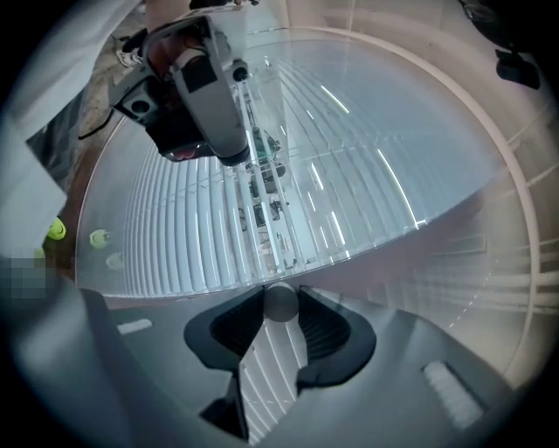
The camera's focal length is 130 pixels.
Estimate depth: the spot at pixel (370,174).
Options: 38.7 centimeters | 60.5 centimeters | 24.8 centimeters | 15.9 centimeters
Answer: 15.9 centimeters
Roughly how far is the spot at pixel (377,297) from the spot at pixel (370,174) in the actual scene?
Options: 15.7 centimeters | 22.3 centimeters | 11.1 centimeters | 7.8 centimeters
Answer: 15.7 centimeters
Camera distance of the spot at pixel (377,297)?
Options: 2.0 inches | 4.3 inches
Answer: 4.3 inches
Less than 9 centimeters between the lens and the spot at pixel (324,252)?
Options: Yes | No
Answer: No
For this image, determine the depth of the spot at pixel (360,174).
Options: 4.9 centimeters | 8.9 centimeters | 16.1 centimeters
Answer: 16.1 centimeters
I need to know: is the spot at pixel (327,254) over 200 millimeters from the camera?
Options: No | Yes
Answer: No
